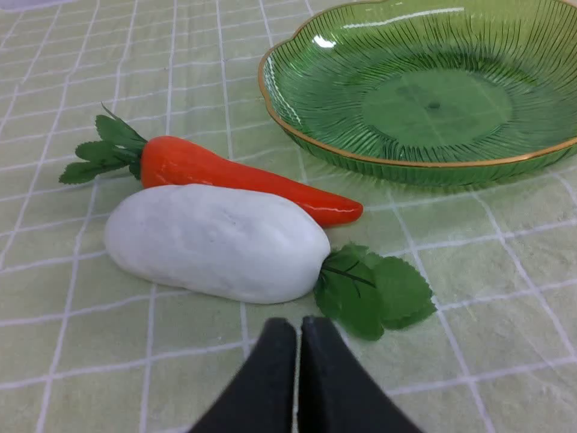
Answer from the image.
further back: the spot at pixel (343, 398) or the green plate seen at (448, 91) - The green plate seen at (448, 91)
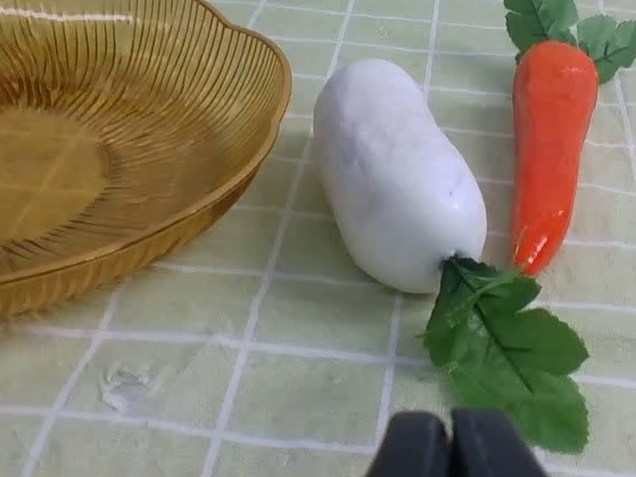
further back: the spot at pixel (67, 442) or the spot at pixel (149, 162) - The spot at pixel (149, 162)
